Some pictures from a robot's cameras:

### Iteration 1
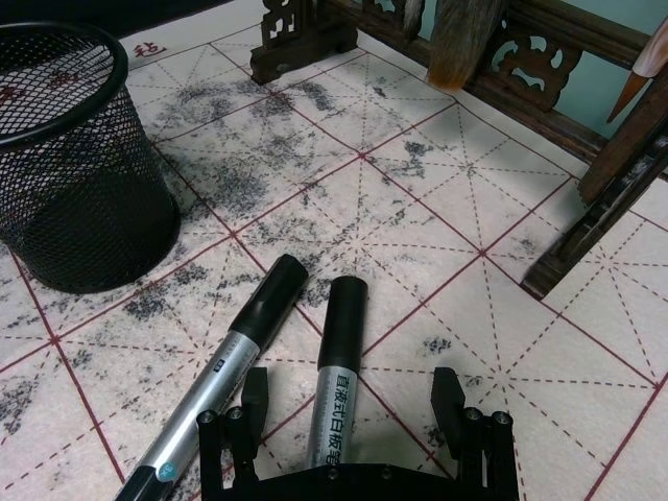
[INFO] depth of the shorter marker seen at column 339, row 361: 17.4 cm

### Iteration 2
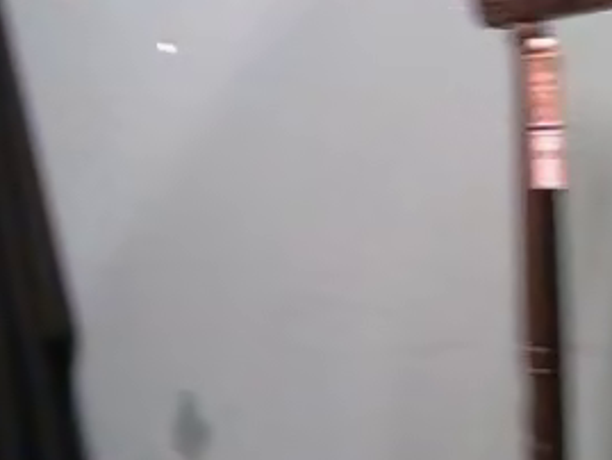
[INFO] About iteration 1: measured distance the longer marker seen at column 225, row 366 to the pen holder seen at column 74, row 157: 10.2 cm
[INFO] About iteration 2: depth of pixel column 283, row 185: 64.9 cm

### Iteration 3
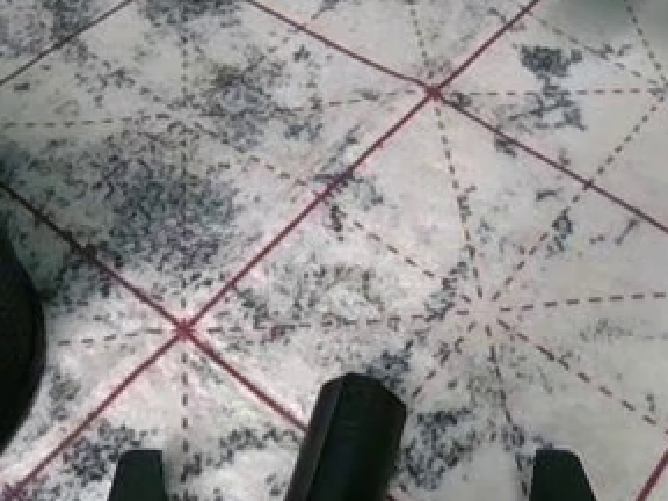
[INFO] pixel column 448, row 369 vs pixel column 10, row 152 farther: pixel column 10, row 152
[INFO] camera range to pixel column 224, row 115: 25.3 cm
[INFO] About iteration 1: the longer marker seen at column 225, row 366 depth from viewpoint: 17.5 cm
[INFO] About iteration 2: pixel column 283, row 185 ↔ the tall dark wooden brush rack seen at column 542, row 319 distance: 34.9 cm
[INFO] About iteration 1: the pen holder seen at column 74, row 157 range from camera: 15.4 cm
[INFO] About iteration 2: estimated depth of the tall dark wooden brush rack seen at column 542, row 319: 32.0 cm
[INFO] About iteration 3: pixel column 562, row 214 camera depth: 23.6 cm
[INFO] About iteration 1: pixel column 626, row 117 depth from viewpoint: 18.0 cm
